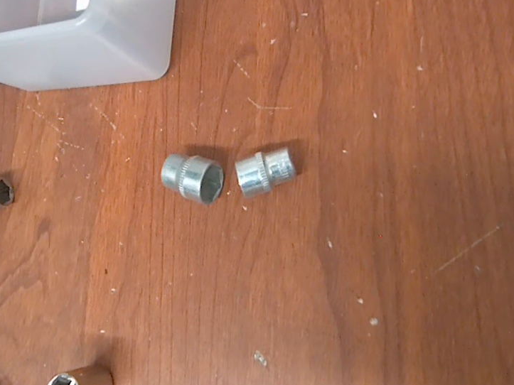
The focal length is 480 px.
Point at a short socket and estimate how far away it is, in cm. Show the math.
Location: (192, 175)
Edge pixels: (163, 166), (222, 187)
Size in the image = √((222 − 163)² + (187 − 166)²) = 63 px
Physical size ≈ 2.8 cm
Depth = focal length × physical size / size in the image = 480 × 2.8 / 63 = 21.3 cm
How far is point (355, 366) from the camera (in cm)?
17.9
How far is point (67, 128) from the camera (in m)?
0.260
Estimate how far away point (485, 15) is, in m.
0.184
